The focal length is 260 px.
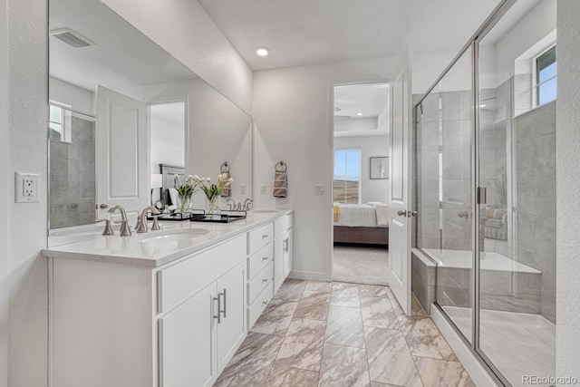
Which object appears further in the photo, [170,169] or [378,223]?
[378,223]

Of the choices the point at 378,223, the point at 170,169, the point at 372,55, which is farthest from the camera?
the point at 378,223

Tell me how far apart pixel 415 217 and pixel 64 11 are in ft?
9.90

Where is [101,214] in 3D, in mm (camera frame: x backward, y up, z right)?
(-1335, -106, -957)

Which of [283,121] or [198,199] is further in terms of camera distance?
[283,121]

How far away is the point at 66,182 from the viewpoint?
1161mm

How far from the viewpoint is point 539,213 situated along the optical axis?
1.85 metres

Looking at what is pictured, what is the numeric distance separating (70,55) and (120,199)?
0.70m

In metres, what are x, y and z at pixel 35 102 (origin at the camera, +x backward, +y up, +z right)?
(-1.03, 0.35, -0.99)

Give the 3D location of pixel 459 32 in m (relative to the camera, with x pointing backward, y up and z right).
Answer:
(-2.45, 1.50, 1.57)

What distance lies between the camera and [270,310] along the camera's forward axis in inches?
90.4

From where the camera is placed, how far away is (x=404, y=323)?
211 cm

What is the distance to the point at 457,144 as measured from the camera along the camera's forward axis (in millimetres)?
2287

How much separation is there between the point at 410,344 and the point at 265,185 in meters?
2.10

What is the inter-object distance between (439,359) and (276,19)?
2817 millimetres

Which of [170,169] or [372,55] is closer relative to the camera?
[170,169]

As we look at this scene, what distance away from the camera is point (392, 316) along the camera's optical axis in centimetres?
220

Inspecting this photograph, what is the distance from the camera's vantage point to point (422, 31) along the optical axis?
2.44 m

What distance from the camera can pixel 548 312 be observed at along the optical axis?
5.81 ft

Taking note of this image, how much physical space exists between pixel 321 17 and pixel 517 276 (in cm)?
259

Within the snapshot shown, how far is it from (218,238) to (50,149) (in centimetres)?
79

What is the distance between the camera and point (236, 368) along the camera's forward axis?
155cm

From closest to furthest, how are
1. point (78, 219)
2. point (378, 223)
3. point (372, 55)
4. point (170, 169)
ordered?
point (78, 219), point (170, 169), point (372, 55), point (378, 223)
